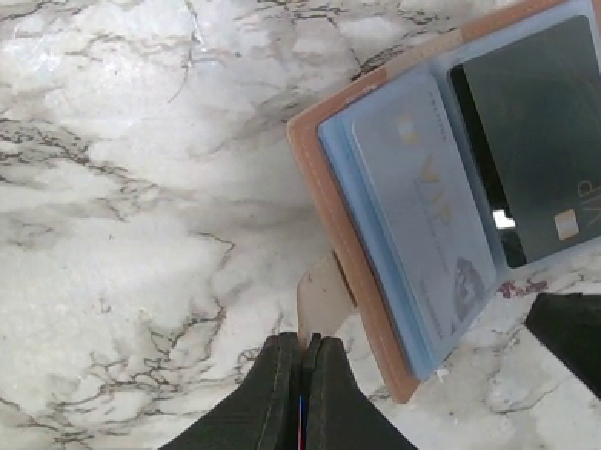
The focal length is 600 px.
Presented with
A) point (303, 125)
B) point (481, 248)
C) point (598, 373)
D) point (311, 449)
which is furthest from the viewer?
point (481, 248)

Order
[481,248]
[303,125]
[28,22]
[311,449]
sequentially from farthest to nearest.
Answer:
[481,248]
[28,22]
[303,125]
[311,449]

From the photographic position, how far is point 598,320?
0.135 metres

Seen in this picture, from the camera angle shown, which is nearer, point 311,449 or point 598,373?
point 311,449

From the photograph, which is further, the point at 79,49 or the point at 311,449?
the point at 79,49

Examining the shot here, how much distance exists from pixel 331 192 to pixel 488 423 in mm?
157

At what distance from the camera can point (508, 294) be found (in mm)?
257

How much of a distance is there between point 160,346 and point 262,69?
0.373ft

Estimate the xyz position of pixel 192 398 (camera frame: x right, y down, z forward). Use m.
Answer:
(-0.045, 0.072, 0.248)

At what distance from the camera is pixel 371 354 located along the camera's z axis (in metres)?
0.254

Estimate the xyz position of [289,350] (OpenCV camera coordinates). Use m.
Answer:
(-0.002, 0.027, 0.129)

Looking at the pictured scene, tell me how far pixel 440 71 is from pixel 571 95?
52mm

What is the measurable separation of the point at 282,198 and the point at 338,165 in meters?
0.059

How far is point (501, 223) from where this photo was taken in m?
0.237

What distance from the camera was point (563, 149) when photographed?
0.757ft

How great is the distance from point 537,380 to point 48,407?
0.212 m

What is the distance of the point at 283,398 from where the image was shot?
100 millimetres

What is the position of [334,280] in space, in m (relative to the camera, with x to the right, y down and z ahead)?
(0.010, 0.017, 0.184)

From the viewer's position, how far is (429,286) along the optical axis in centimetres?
20.4

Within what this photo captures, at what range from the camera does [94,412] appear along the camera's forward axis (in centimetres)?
24.3

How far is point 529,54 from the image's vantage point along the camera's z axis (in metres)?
0.223

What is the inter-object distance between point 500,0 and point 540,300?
0.426 feet

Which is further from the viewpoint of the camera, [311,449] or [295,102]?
[295,102]
